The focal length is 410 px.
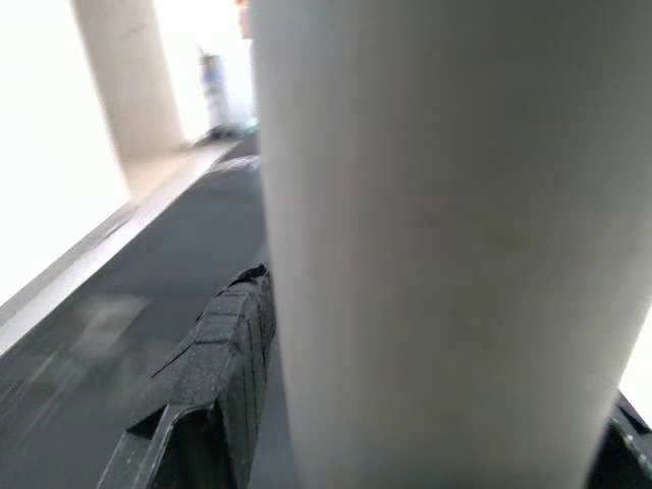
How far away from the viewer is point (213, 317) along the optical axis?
0.075 m

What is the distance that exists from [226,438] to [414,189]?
1.89 inches

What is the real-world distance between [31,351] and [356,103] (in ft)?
1.182

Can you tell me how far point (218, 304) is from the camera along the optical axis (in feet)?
0.263

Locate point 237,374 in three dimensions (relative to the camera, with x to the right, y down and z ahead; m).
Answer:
(-0.015, 0.022, 0.067)

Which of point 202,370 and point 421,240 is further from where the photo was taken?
point 202,370

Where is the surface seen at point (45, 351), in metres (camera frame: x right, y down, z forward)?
(-0.209, 0.083, 0.304)

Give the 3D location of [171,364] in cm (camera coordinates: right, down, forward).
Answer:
(-2.6, 2.0, 6.8)

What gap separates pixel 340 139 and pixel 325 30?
0.033ft

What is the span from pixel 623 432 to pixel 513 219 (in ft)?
0.140

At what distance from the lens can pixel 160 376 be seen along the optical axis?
0.218ft

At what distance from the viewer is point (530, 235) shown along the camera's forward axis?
0.142 ft

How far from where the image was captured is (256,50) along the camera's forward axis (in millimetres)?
47

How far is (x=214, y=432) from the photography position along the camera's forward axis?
0.061 metres

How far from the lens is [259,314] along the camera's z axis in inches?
3.22

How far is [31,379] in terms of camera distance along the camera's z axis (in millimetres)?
281

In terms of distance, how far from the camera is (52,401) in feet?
0.865

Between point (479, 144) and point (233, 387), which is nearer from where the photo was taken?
point (479, 144)
